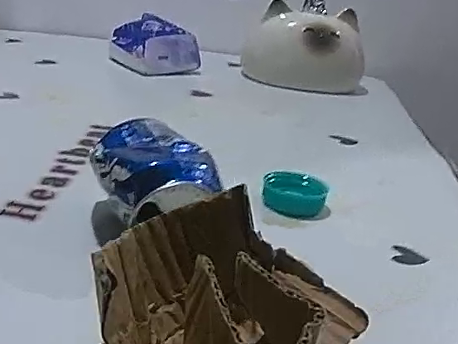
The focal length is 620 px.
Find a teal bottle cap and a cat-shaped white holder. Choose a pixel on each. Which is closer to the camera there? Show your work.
Teal bottle cap: pixel (296, 193), depth ≈ 47.5 cm
Cat-shaped white holder: pixel (304, 50), depth ≈ 80.7 cm
Depths: 47.5 < 80.7
Closer to the camera: teal bottle cap
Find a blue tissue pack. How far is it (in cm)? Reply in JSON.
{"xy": [155, 46], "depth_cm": 79.9}
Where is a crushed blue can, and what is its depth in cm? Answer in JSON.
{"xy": [155, 171], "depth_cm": 34.7}
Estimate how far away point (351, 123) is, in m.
0.708
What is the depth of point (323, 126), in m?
0.684
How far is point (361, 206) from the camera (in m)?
0.481
